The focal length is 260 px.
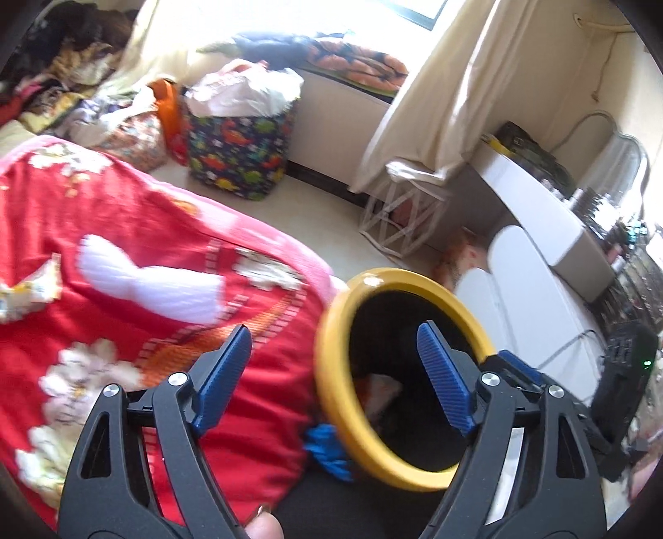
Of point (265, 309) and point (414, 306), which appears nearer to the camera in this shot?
point (265, 309)

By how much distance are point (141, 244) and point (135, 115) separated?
1167 mm

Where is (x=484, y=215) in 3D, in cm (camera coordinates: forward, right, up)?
(128.5, 89.7, 28.3)

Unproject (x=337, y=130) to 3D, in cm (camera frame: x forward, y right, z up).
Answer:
(124.6, 3.3, 71.9)

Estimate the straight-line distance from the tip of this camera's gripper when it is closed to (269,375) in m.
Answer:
0.108

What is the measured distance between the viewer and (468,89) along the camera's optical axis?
767mm

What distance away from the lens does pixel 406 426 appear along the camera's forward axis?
1.142 feet

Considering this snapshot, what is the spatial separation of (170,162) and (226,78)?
0.656 metres

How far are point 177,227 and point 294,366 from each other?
0.192m

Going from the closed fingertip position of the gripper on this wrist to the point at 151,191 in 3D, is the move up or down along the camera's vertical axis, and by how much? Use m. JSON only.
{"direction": "up", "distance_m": 0.119}

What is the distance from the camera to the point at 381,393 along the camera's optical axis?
1.284 feet

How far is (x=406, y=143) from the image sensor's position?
1.094 m

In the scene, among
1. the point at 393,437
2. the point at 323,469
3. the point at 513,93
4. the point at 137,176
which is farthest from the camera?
the point at 513,93

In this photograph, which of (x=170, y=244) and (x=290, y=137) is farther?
(x=290, y=137)

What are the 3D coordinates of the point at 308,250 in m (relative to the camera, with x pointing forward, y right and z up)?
(0.369, -0.033, 0.020)

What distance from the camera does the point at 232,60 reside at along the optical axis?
3.398 feet

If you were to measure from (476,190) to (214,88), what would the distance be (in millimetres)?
1371

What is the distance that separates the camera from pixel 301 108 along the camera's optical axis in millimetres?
1181

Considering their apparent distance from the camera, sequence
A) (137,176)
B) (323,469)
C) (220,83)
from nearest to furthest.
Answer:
(323,469)
(137,176)
(220,83)

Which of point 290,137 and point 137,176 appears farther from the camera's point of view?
point 290,137

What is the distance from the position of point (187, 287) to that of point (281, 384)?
0.115m

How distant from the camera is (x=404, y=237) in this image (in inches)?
53.90

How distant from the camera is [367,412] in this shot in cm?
38.1

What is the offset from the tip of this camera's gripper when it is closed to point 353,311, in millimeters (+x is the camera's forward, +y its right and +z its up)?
(116, 22, -12)

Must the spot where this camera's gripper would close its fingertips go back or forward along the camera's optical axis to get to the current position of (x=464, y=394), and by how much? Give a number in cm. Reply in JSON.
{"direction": "back", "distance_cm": 6.4}

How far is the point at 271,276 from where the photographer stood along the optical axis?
271 mm

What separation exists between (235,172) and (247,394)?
1071mm
